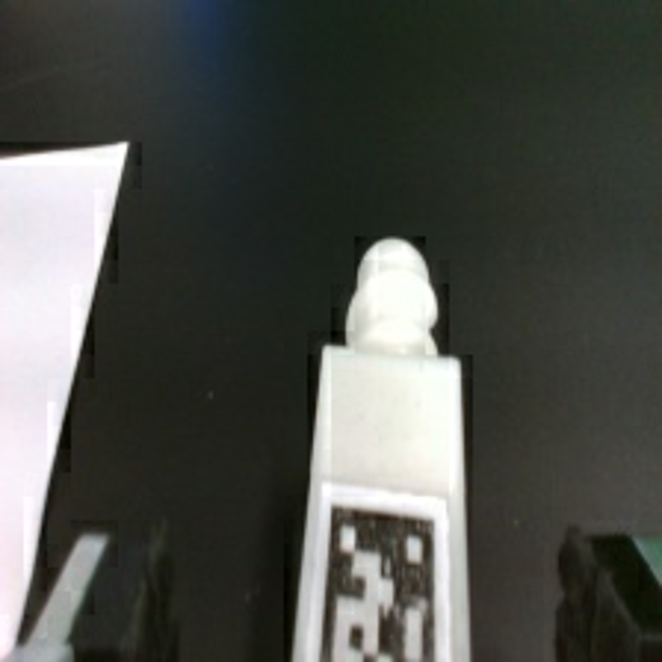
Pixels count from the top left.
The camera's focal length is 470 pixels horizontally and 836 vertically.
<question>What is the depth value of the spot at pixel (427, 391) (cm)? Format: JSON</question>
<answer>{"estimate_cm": 9.7}</answer>
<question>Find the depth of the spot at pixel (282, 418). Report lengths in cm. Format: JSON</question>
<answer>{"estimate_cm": 13.6}</answer>
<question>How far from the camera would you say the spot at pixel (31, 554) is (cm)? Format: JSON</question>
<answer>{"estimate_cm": 12.4}</answer>
